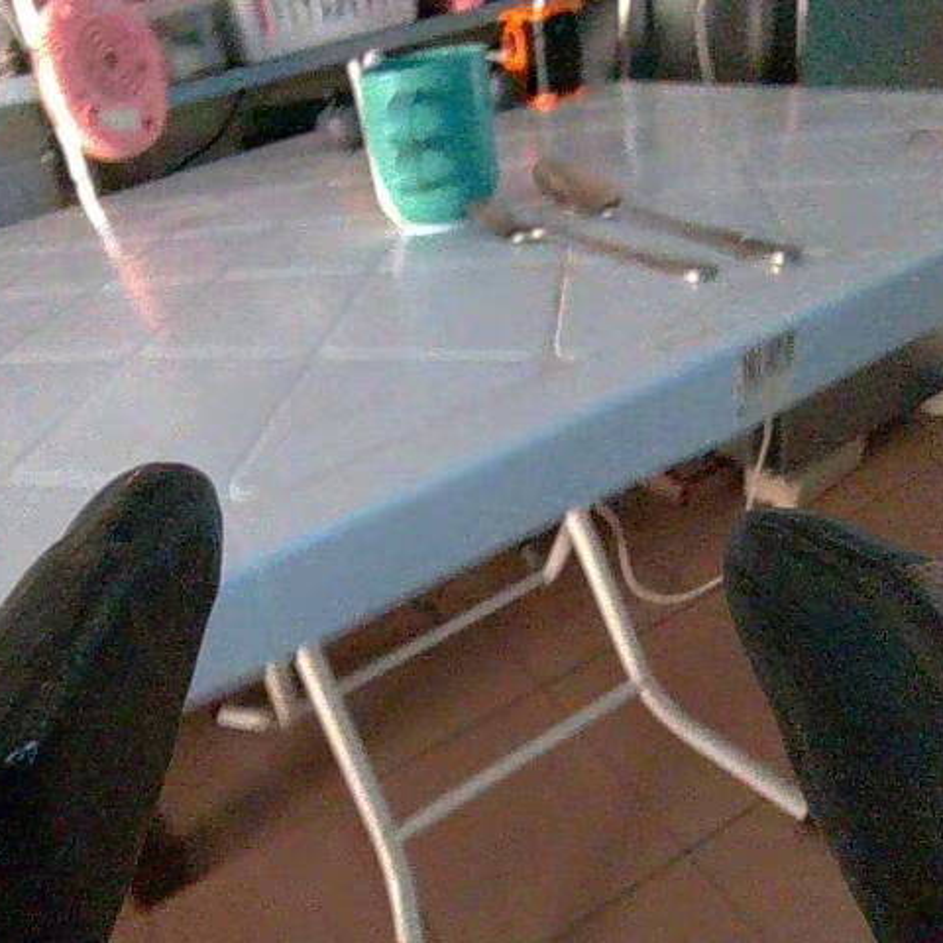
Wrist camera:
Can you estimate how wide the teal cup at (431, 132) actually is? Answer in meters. About 0.076 m across.
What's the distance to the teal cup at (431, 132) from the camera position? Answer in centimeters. Its depth is about 45.0 cm.
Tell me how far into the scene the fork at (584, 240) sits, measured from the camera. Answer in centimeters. 42.1 cm.
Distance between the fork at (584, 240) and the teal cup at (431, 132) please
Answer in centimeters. The distance is about 11.0 cm.
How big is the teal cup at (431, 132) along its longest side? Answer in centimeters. close to 11.1 cm
